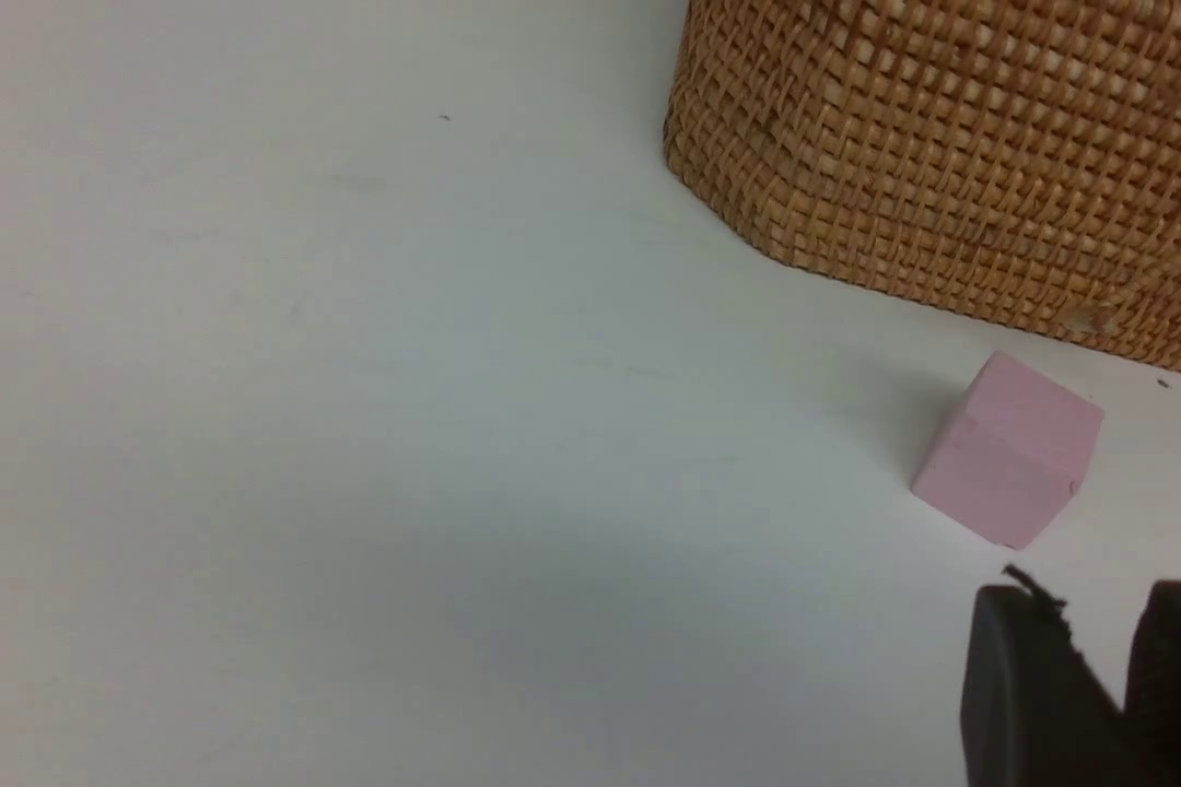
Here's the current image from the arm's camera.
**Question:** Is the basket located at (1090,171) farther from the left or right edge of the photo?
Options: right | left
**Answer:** left

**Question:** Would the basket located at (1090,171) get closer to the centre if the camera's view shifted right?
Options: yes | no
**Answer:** yes

